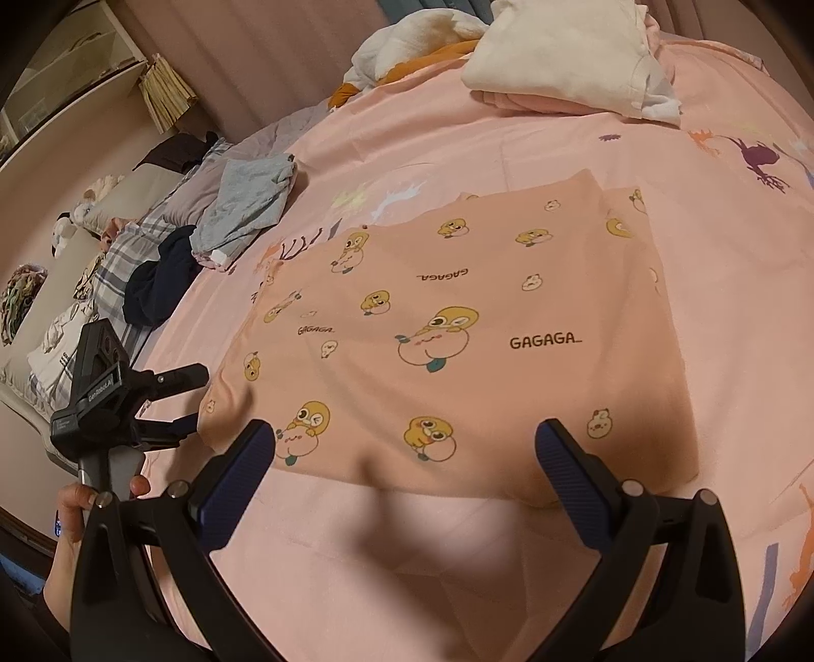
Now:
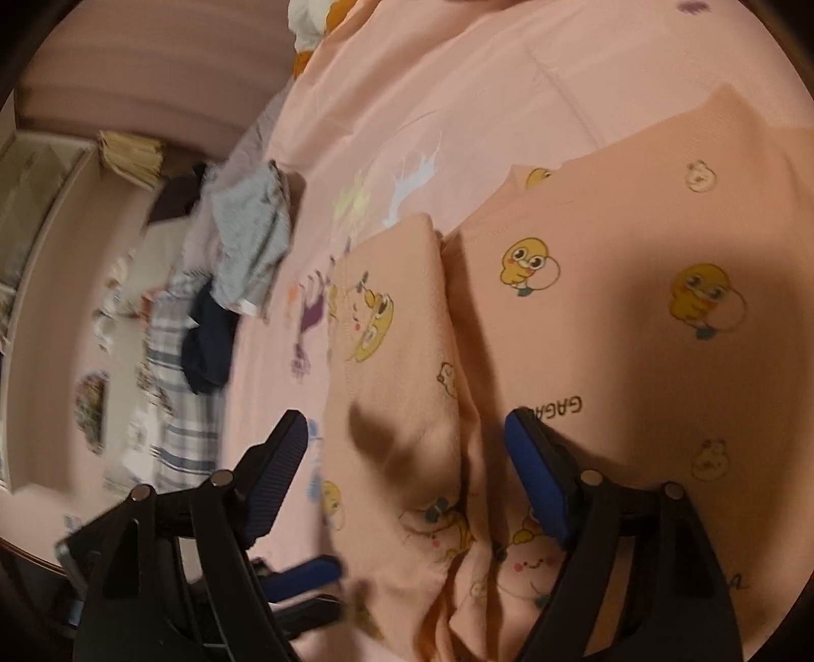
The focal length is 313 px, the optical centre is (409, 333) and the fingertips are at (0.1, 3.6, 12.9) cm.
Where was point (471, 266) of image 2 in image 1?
[423, 227]
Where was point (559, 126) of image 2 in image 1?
[495, 181]
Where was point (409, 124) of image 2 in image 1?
[409, 165]
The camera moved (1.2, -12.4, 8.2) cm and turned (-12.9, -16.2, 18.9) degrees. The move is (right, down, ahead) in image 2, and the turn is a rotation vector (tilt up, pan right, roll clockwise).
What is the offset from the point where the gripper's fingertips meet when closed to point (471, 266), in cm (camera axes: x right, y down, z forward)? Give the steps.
Same point in image 1: (423, 227)
Lens distortion: small
Corrected for the turn = (423, 227) rotated by (12.9, 16.2, -18.9) degrees = (466, 120)
Disparity in y = 120 - 266 = -146 px
Pixels from centre = 120 - 333 = -213 px
Depth = (focal length * move down - pixels from centre * move ahead) / disparity = (313 * (-12.4) - (-213) * 8.2) / (-146) = (-3881.2 - (-1746.6)) / (-146) = -2134.6 / (-146) = 14.6 cm
Right of the camera = (x - centre x) * depth / focal length = (471 - 409) * 14.6 / 313 = 2.9 cm
Down from the camera = (y - centre y) * depth / focal length = (266 - 333) * 14.6 / 313 = -3.1 cm
From the fingertips = (right, down, depth) - fingertips = (2.9, -3.1, 14.6) - (0.1, 3.6, 12.9) = (2.8, -6.7, 1.7) cm
Between the fingers? no
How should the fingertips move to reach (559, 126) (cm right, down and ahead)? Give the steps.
Same point in image 1: (495, 181)
Lens distortion: large, but it has little effect on this depth
Corrected for the turn = (495, 181) rotated by (12.9, 16.2, -18.9) degrees = (537, 12)
Disparity in y = 12 - 126 = -114 px
Pixels from centre = 12 - 333 = -321 px
Depth = (focal length * move down - pixels from centre * move ahead) / disparity = (313 * (-12.4) - (-321) * 8.2) / (-114) = (-3881.2 - (-2632.2)) / (-114) = -1249 / (-114) = 11.0 cm
Right of the camera ≈ 7.0 cm
Down from the camera ≈ -9.7 cm
From the fingertips = (right, down, depth) - fingertips = (7.0, -9.7, 11.0) - (0.1, 3.6, 12.9) = (6.9, -13.3, -1.9) cm
Between the fingers? no
